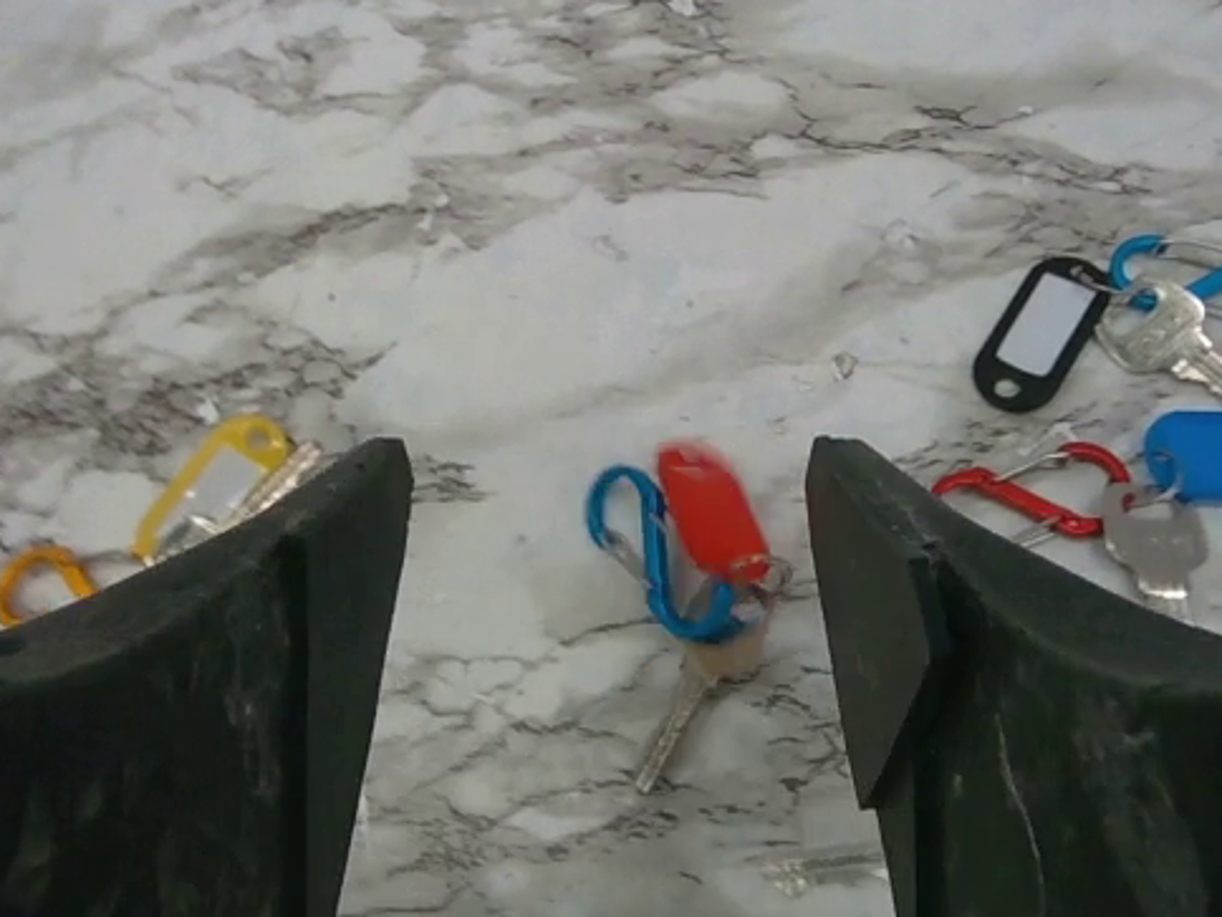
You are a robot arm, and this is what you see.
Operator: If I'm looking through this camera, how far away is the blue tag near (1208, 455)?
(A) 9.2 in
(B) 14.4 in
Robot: A
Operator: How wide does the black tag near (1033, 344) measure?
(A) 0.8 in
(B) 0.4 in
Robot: A
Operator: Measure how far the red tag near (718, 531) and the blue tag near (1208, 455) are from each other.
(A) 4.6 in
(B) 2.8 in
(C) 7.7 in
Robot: A
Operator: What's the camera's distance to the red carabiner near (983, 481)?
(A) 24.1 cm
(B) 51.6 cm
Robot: A
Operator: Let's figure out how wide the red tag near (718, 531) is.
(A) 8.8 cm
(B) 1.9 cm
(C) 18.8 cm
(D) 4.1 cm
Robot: B
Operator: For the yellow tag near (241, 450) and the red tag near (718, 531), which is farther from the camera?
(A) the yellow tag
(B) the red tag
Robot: A
